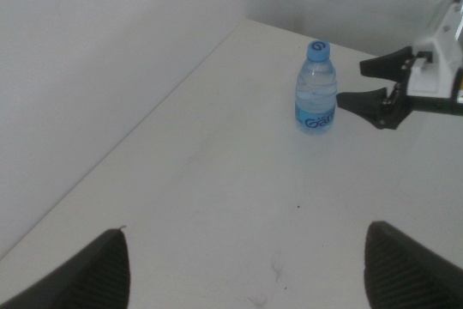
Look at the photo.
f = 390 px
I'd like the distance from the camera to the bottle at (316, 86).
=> 58.0 cm or so.
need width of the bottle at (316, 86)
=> I'd say 6.0 cm.
